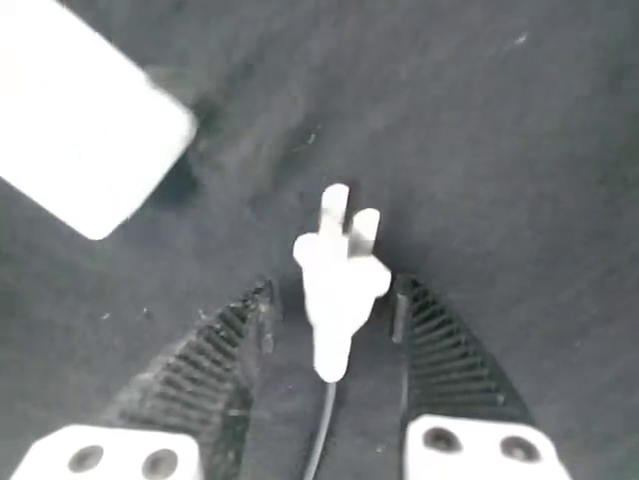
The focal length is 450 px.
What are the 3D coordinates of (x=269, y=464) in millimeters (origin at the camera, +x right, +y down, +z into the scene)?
(-15, 78, 154)

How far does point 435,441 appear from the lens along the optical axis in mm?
76

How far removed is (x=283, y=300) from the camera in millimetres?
123

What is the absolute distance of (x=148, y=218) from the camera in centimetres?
11.4

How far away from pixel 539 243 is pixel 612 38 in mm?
48

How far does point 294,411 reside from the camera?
14.3 cm

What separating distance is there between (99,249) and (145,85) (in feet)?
0.15

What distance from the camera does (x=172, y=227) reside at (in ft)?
0.38

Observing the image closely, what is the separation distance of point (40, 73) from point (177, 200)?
38mm

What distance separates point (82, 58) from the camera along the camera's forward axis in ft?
0.29

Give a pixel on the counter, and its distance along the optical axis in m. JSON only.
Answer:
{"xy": [499, 120], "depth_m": 0.102}

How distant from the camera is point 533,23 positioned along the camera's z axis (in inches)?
3.67

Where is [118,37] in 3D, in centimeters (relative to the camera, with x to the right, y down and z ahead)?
(-4.1, -4.1, 9.5)

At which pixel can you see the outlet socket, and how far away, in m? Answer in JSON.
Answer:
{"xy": [85, 130], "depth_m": 0.088}

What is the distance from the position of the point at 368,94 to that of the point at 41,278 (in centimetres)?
9.8

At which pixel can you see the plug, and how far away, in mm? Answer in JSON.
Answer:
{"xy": [337, 268], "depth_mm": 111}

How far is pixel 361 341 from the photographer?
0.429ft

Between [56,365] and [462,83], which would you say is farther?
[56,365]

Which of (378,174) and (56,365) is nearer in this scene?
(378,174)

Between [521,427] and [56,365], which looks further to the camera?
[56,365]
